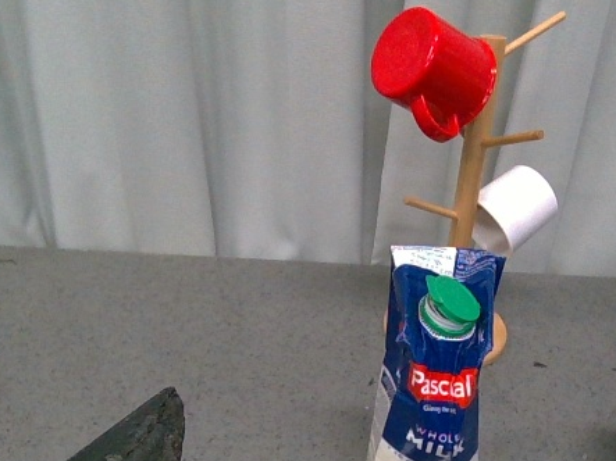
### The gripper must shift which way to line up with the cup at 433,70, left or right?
To line up with the cup at 433,70, the gripper must shift right.

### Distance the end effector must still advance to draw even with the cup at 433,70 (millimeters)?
The forward distance from the fingertips along the gripper's pointing direction to the cup at 433,70 is 337 millimetres.

